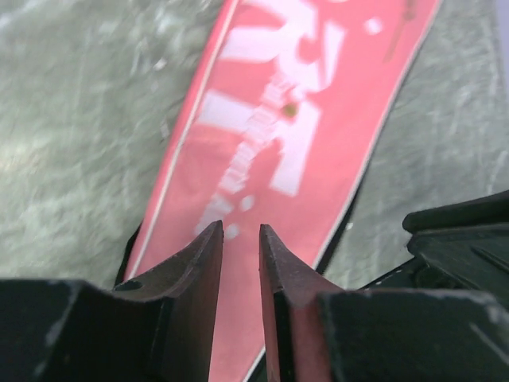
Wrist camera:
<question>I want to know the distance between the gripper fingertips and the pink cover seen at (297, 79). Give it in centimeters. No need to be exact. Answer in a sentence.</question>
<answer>Distance is 18cm.</answer>
